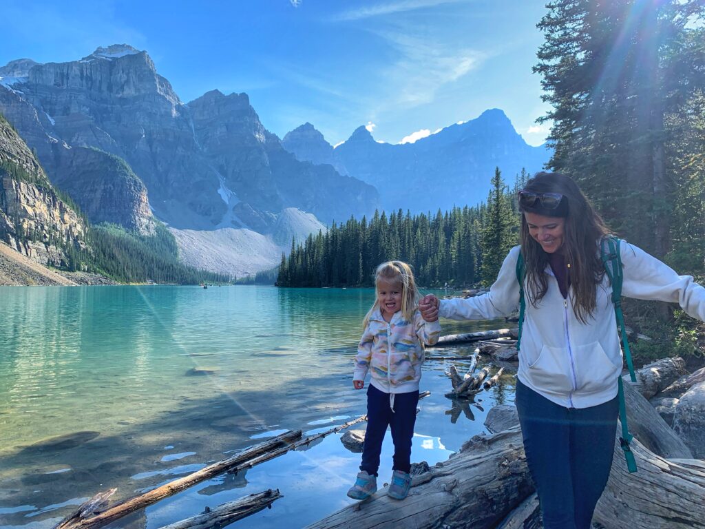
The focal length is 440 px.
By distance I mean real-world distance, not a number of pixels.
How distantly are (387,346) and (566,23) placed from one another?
2449 centimetres

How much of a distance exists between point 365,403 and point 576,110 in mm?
19733

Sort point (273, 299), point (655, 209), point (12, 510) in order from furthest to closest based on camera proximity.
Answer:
1. point (273, 299)
2. point (655, 209)
3. point (12, 510)

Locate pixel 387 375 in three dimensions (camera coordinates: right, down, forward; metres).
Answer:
(0.33, 1.02, 4.05)

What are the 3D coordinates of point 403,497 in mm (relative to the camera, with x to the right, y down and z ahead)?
(454, 2065, 3873)

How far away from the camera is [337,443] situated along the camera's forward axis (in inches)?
313

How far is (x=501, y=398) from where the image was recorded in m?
11.0

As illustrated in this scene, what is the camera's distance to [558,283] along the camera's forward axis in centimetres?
277

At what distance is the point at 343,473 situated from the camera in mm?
6648

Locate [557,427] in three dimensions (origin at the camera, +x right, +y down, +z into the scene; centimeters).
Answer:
(124, 99, 265)

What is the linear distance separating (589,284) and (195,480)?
18.9 ft

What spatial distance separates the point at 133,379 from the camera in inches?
555

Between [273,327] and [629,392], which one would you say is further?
[273,327]

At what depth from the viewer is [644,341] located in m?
14.4

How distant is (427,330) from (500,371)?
10.2 meters

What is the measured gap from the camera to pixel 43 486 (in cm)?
652

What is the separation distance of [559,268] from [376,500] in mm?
2610

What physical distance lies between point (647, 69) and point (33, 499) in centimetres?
2119

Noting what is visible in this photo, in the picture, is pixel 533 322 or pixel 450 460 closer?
pixel 533 322

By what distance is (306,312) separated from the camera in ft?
139

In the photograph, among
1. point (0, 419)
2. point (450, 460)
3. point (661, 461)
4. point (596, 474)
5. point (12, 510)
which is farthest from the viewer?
point (0, 419)

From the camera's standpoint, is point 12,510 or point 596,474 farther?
point 12,510

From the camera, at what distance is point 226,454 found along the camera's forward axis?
7633mm
